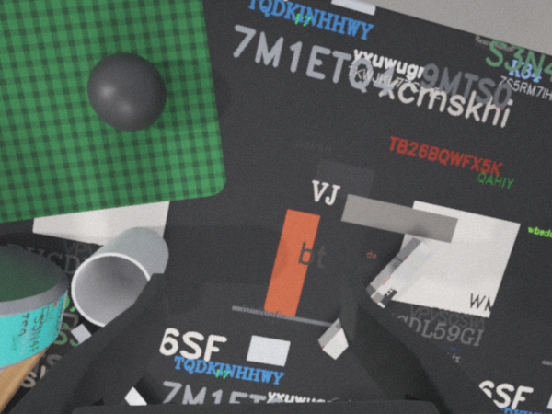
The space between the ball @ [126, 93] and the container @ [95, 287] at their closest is 5.6 cm.
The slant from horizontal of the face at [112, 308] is 90 deg.
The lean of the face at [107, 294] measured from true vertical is 1 deg.
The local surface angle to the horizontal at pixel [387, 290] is 0 deg.
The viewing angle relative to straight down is 12 deg.
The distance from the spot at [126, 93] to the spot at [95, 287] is 10.1 cm.
